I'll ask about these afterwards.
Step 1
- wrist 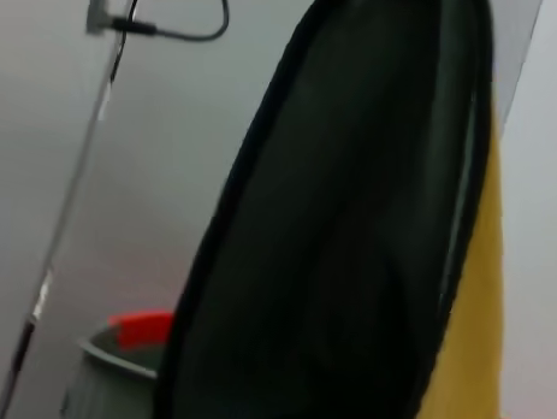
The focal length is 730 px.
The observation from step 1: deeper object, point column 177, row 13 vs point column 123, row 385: point column 177, row 13
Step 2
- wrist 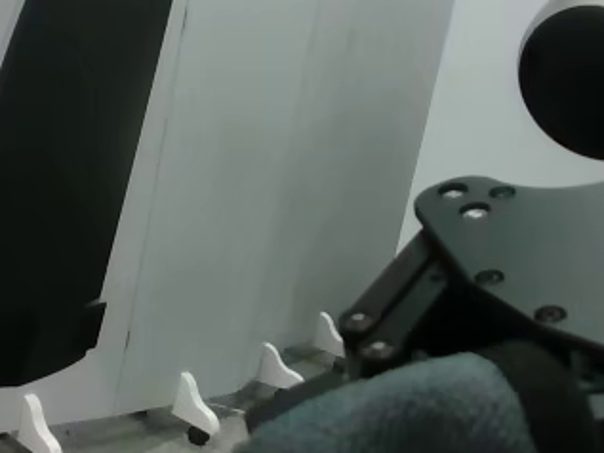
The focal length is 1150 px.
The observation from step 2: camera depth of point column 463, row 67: 32 in
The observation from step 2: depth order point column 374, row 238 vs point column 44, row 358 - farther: point column 374, row 238
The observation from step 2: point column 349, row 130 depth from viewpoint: 117 in
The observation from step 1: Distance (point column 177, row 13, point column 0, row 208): 9 in
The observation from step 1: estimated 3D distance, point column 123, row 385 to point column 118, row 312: 11 in
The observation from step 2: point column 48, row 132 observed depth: 37 in
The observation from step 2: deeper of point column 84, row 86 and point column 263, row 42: point column 263, row 42
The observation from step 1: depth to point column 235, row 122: 27 in
